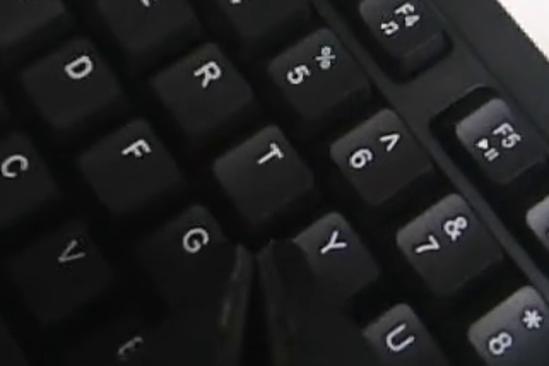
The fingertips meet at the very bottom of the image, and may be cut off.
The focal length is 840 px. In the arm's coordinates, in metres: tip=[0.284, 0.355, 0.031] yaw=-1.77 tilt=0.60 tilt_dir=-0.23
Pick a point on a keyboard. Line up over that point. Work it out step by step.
Keyboard: pixel (69, 14)
Going straight down, the gripper lands at: (246, 343)
Offset right in the image ≈ -0.033 m
Offset up in the image ≈ 0.058 m
Image right, in the arm's axes = (cos(yaw), sin(yaw)) = (cos(-1.77), sin(-1.77)) = (-0.198, -0.980)
Image up, in the arm's axes = (-sin(yaw), cos(yaw)) = (0.980, -0.198)
Move = offset right × image right + offset up × image up = -0.033 × (-0.198, -0.980) + 0.058 × (0.980, -0.198) = (0.063, 0.021) m
Target = tip + move = (0.284, 0.355) + (0.063, 0.021) = (0.347, 0.376) m
Distance to move = √(0.063² + 0.021²) = 0.066 m
Lined up already (within 0.02 m)? 0.066 ≥ 0.02, so no
